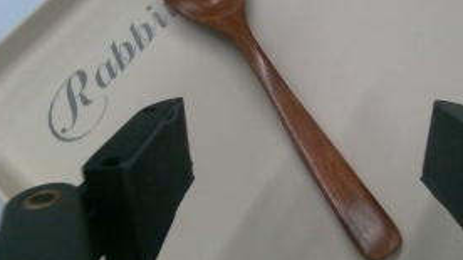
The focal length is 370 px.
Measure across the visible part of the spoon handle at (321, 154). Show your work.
True span ~ 12.2 cm
Edges: (229, 17), (389, 255)
Apparent span = sqrt((389 - 229)**2 + (255 - 17)**2) = 287 px
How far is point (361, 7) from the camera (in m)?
0.17
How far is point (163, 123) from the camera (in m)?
0.09
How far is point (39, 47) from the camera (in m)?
0.18
